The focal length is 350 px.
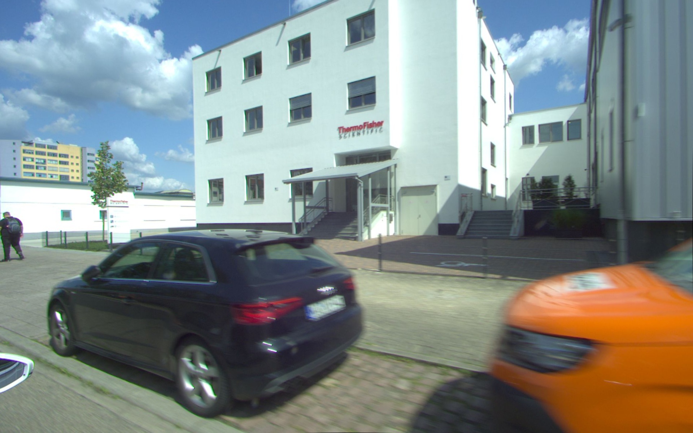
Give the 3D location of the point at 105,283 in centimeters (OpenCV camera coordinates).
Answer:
(-248, 59, 364)

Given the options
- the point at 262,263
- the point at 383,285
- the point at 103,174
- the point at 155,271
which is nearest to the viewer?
the point at 155,271

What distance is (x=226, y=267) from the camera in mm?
2876

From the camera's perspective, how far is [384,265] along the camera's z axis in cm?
969

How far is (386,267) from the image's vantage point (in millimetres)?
9437

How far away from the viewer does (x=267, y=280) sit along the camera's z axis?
4405mm

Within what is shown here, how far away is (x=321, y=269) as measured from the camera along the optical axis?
3.19m

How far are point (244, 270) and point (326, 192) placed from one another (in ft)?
61.0

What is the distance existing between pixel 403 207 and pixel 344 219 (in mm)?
3371

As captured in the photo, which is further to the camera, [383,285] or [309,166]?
[309,166]

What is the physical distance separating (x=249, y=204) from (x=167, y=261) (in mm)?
22496

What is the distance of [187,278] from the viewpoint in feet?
11.4

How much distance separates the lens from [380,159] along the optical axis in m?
23.2

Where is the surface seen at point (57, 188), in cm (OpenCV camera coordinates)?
(-2316, -269, 2839)

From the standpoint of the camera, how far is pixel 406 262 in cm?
1017

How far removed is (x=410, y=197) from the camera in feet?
64.0

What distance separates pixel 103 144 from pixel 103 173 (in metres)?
1.53

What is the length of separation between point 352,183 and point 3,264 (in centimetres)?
1676

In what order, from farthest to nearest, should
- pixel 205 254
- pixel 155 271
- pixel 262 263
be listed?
pixel 262 263, pixel 155 271, pixel 205 254

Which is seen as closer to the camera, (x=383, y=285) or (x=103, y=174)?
(x=383, y=285)

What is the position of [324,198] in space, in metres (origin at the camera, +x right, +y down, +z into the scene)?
(-1.31, -1.34, 20.48)

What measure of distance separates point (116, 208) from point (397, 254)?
45.4 ft

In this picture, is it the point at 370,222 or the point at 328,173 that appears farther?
the point at 328,173
